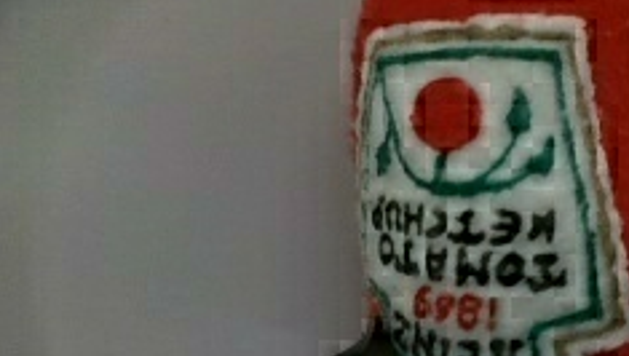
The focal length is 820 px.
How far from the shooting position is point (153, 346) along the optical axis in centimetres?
18.8

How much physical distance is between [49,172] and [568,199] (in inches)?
4.43

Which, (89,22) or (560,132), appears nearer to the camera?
(560,132)

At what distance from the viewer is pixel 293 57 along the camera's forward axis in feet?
0.592

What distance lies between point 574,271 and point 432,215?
26 millimetres

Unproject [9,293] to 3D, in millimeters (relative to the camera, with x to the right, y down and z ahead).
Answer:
(-65, 25, 190)

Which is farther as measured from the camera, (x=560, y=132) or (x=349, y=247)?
(x=349, y=247)

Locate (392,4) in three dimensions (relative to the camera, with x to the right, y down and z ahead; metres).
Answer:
(0.013, -0.030, 0.142)

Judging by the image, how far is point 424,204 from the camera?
0.140 m

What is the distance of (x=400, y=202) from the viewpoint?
5.63 inches

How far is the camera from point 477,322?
0.458 feet

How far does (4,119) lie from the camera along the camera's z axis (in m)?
0.186

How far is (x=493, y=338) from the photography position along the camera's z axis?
13.9cm

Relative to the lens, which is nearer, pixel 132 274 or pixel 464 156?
pixel 464 156

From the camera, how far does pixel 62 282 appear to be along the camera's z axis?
0.621 feet

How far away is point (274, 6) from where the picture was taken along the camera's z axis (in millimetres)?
180

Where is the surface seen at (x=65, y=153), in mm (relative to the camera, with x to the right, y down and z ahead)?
(-53, -5, 187)

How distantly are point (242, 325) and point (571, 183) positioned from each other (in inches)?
3.35

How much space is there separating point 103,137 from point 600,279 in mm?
109

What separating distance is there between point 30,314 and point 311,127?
7.4cm

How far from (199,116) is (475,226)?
0.238ft
